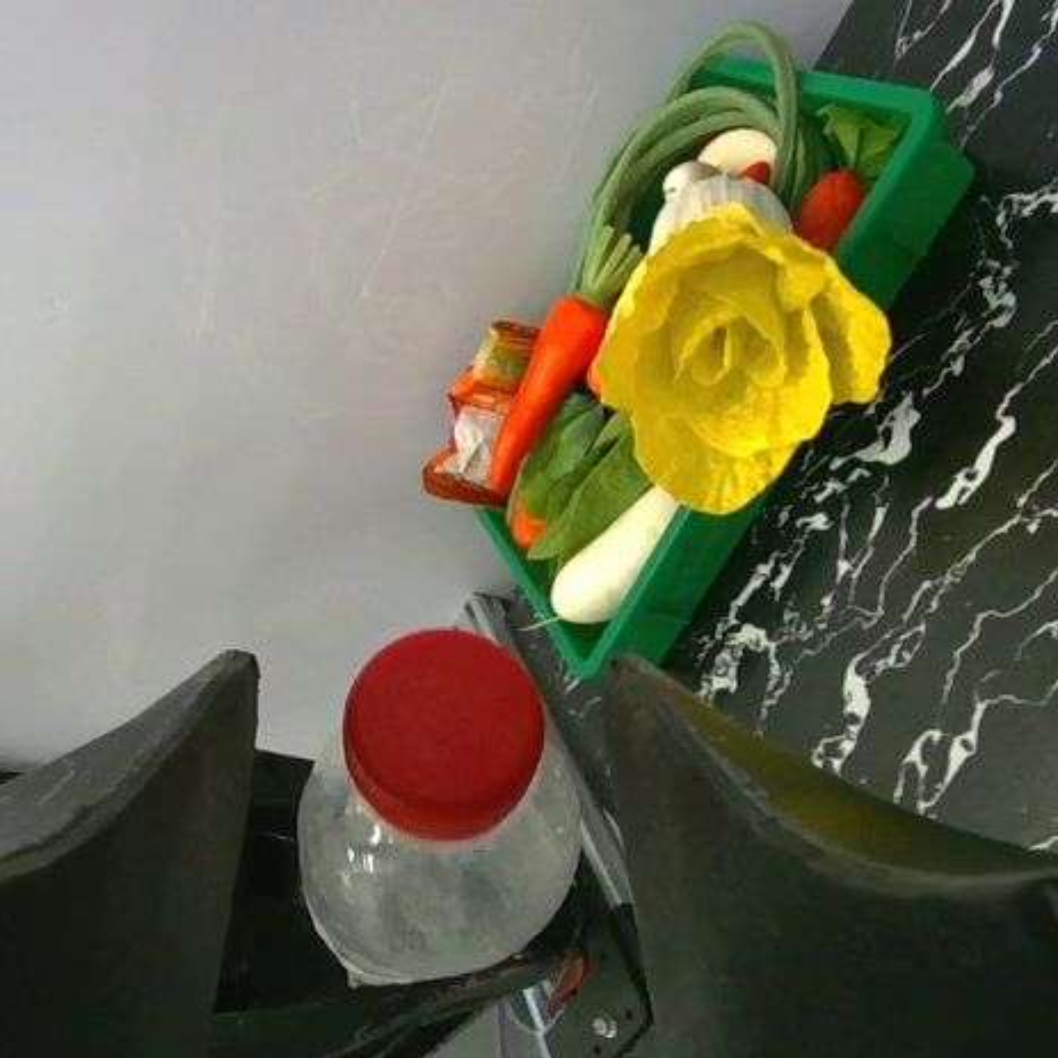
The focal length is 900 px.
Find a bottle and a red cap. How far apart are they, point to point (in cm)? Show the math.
Bottle: pixel (439, 810), depth: about 13.2 cm
Red cap: pixel (444, 709), depth: about 13.7 cm
Gap across the image: about 1.4 cm
Depth gap = 13.7 - 13.2 = 0.5 cm
Straight-line distance = sqrt(gap across the image^2 + depth gap^2) = sqrt(1.4^2 + 0.5^2) = 1.5 cm
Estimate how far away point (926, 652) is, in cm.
43.7
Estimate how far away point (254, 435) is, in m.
0.704
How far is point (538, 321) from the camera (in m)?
0.707
